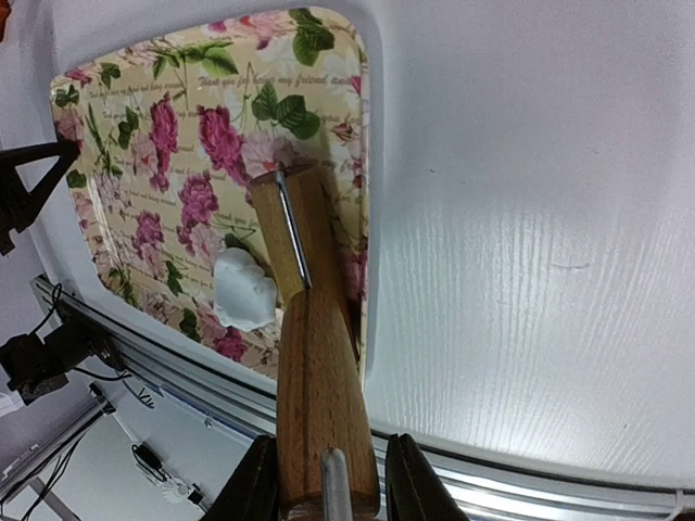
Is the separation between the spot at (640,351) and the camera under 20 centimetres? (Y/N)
Y

